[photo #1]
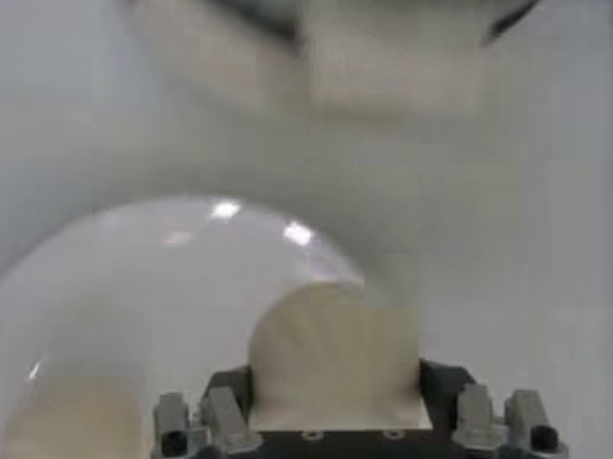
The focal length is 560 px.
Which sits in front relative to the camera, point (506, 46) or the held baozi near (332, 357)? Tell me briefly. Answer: The held baozi near (332, 357), by the look of it.
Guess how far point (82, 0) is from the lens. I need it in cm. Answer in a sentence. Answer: The depth is 39.4 centimeters.
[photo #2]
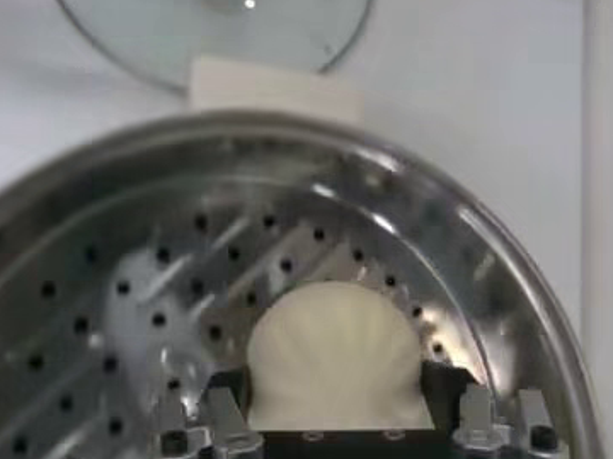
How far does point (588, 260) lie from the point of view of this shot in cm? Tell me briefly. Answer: Roughly 52.8 centimeters from the viewpoint.
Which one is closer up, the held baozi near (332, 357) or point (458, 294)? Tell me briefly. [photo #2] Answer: The held baozi near (332, 357).
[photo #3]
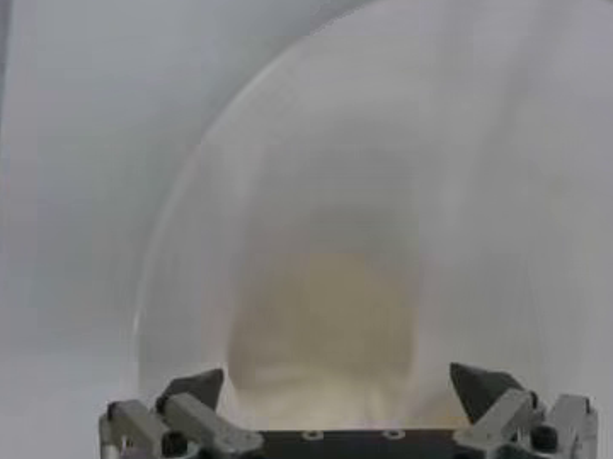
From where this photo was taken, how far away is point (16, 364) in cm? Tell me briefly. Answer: Estimated at 24.4 centimeters.
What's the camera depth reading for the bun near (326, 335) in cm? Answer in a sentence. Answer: It's roughly 25.1 centimeters from the lens.
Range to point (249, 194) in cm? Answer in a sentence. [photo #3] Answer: It's 23.6 centimeters away.
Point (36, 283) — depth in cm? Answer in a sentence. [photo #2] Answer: It's 25.9 centimeters away.
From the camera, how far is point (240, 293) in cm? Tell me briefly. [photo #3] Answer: 24.3 centimeters or so.
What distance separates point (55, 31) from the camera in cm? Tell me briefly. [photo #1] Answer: Close to 38.8 centimeters.
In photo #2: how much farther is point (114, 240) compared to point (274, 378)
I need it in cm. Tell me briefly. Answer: Around 5.4 centimeters deeper.
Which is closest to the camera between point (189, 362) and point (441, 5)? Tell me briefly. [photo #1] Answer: Going with point (441, 5).
